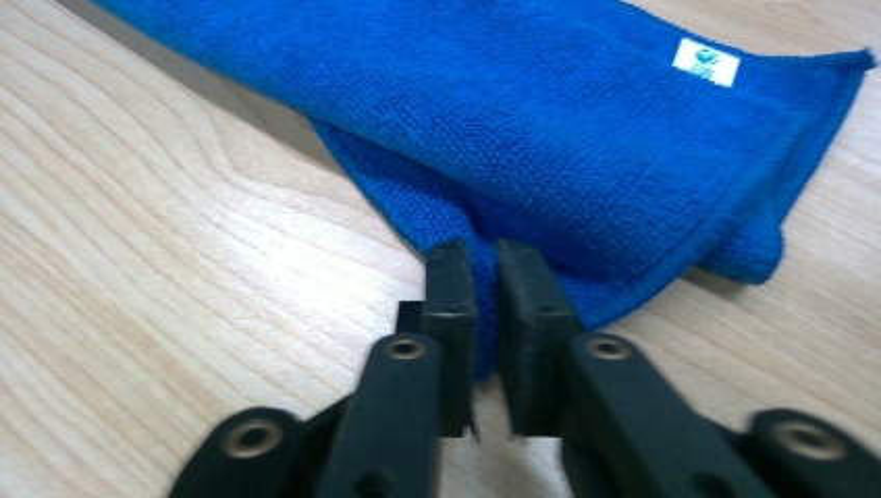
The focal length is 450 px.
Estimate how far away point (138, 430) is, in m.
0.10
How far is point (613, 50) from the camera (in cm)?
13.7
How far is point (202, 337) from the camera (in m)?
0.11
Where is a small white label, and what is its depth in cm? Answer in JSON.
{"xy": [705, 61], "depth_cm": 15.6}
